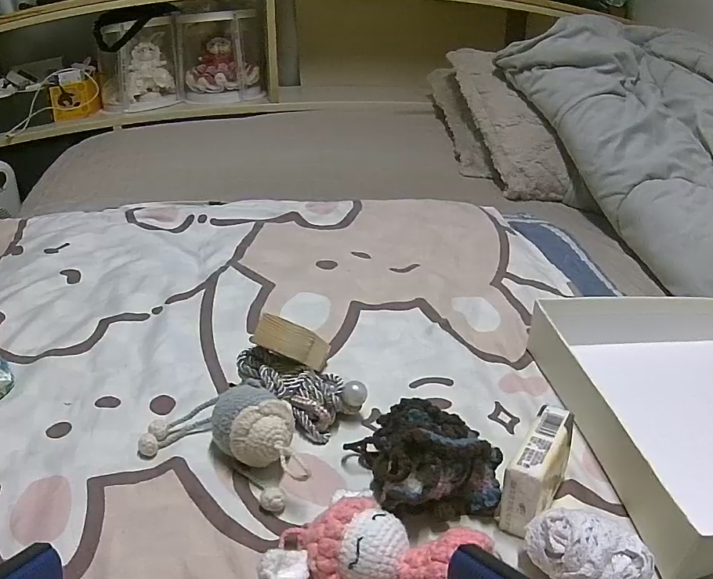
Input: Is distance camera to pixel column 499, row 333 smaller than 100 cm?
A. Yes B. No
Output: A
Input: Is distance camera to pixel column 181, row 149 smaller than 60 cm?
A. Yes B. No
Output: B
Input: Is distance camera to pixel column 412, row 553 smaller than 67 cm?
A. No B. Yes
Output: B
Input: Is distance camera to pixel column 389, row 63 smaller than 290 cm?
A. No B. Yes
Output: B
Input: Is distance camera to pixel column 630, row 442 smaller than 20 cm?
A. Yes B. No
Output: B
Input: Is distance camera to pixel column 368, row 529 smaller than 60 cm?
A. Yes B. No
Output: A
